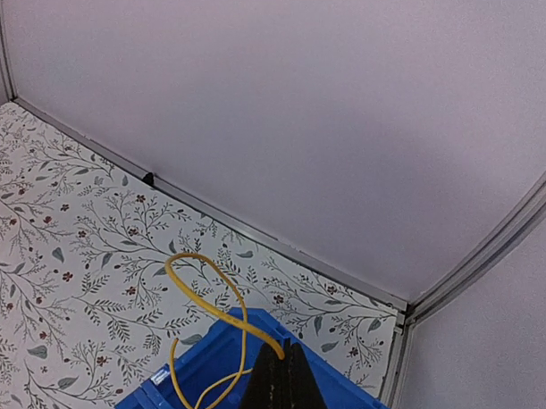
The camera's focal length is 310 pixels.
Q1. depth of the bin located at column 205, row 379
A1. 0.340 m

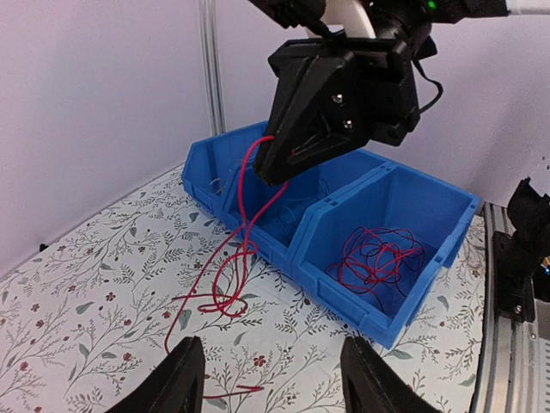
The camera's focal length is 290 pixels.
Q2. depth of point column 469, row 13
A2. 0.158 m

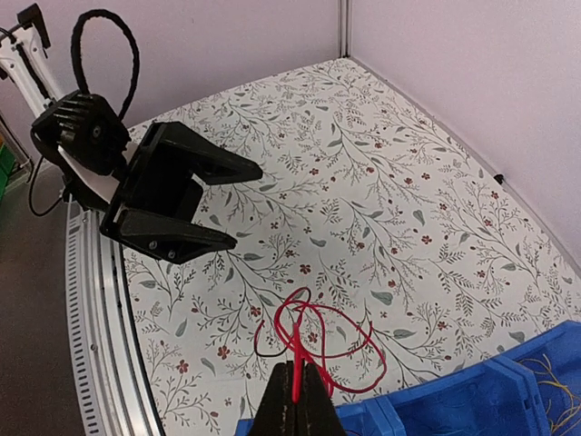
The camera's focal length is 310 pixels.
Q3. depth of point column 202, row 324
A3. 0.410 m

